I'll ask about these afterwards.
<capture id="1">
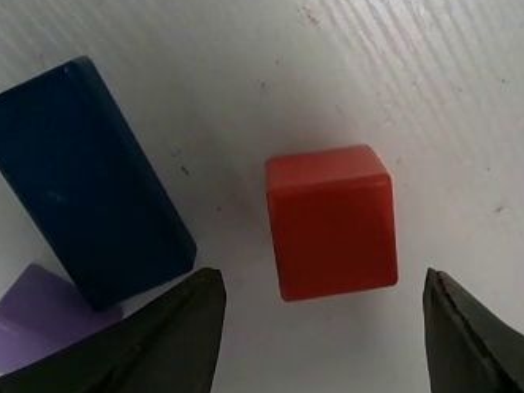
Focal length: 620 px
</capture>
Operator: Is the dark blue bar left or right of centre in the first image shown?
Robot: Left.
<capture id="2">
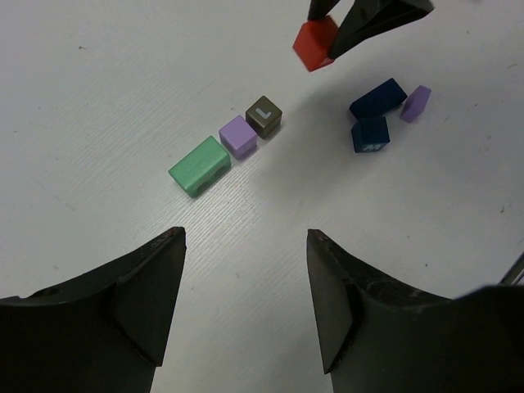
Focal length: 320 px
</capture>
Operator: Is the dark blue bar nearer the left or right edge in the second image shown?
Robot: Right.
